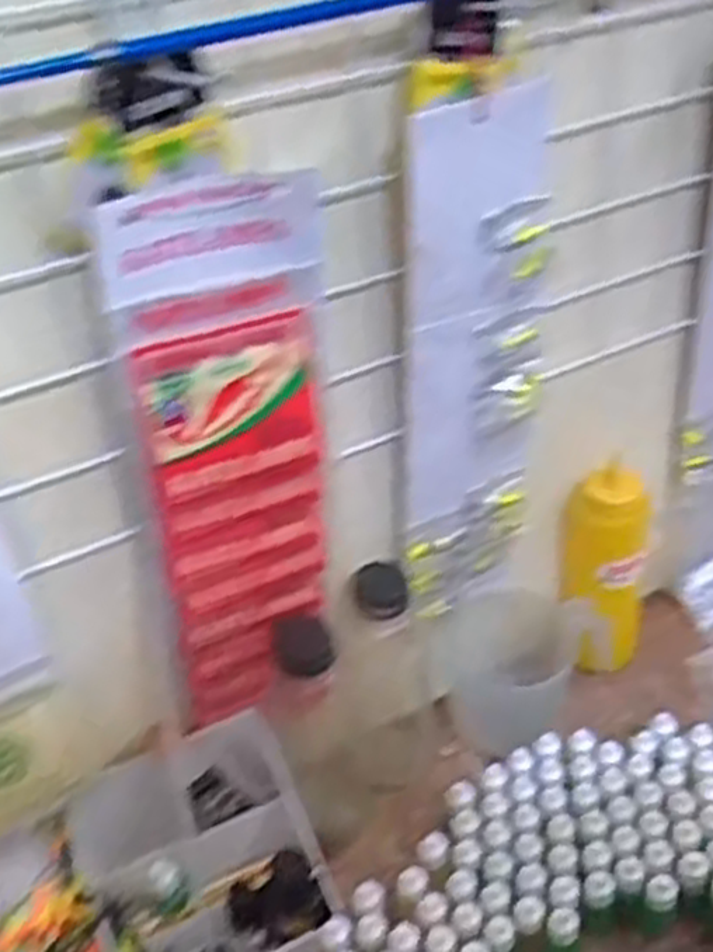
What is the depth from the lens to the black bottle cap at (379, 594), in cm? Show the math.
Edge pixels: (379, 560), (379, 621)
Real size across the line of sight ~ 4.2 cm
Size in pixels = 621 - 560 = 61 px
Focal length ~ 1050 px
Distance = focal length * real size / size in pixels = 1050 * 4.2 / 61 = 72.3 cm
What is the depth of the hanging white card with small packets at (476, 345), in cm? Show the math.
Edge pixels: (479, 93), (476, 587)
Real size across the line of sight ~ 32.1 cm
Size in pixels = sqrt((479 - 476)**2 + (587 - 93)**2) = 494 px
Distance = focal length * real size / size in pixels = 1050 * 32.1 / 494 = 68.2 cm
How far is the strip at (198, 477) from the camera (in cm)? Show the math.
Edge pixels: (205, 174), (250, 708)
Real size across the line of sight ~ 31.5 cm
Size in pixels = sqrt((250 - 205)**2 + (708 - 174)**2) = 536 px
Distance = focal length * real size / size in pixels = 1050 * 31.5 / 536 = 61.7 cm
